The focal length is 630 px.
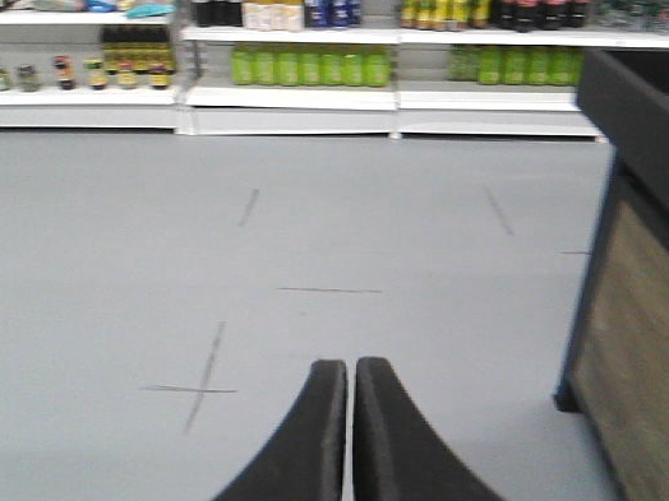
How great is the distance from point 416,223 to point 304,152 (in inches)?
28.73

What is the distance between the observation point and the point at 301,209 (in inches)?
86.20

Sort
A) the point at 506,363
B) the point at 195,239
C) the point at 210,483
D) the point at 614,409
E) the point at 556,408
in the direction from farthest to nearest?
the point at 195,239, the point at 506,363, the point at 556,408, the point at 210,483, the point at 614,409

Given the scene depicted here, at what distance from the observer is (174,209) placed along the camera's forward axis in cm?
218.5

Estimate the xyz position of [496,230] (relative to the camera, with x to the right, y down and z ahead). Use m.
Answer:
(0.532, -0.067, 2.073)

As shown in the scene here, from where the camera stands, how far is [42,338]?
163.7 centimetres

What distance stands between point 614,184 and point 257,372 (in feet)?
2.852

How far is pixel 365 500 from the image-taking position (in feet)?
0.309

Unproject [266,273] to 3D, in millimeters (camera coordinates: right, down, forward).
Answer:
(-199, 68, 1845)

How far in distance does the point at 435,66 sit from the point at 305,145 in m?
0.795

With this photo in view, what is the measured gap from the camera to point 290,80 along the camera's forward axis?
9.339 feet

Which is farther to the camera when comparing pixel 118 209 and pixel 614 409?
pixel 118 209

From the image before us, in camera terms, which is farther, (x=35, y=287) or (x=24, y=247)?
(x=24, y=247)

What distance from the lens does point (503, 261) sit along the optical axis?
1.904m

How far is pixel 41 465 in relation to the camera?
1.294 m

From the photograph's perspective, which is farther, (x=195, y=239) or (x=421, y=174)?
(x=421, y=174)

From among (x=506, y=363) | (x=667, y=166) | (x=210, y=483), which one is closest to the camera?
(x=667, y=166)

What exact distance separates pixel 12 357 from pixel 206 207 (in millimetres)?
830

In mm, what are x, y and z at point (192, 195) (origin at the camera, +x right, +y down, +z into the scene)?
(-511, -197, 2281)

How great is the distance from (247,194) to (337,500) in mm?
2234

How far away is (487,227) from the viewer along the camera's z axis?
82.29 inches

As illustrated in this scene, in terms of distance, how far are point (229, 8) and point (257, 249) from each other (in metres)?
1.253

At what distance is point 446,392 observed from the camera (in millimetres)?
1426
